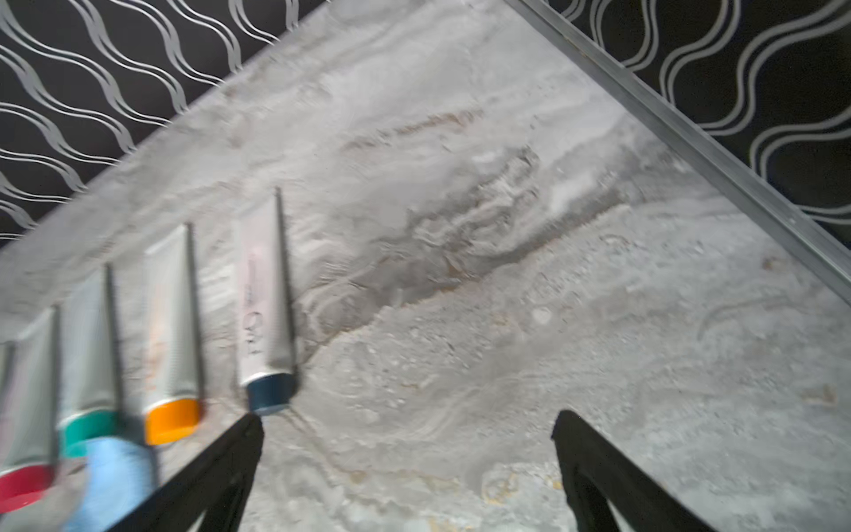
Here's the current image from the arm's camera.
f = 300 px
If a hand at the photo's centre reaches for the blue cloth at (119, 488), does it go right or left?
left
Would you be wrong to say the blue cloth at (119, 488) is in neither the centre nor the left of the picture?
yes
